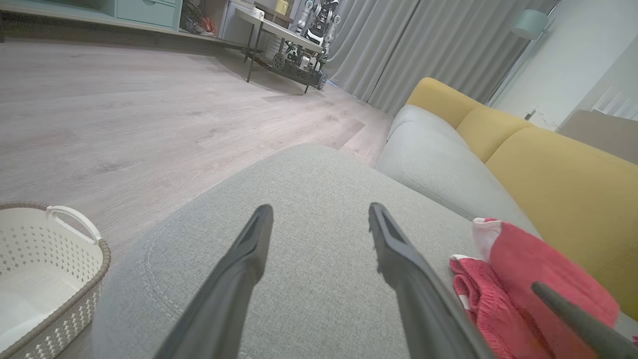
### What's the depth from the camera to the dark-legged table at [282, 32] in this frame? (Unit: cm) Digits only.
178.9

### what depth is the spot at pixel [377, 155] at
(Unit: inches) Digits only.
69.2

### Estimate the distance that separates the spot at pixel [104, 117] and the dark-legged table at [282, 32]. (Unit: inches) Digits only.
52.3

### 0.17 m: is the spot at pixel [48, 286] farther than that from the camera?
yes

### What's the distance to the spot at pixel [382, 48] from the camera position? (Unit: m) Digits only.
3.248

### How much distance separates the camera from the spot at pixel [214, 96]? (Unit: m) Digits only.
1.461

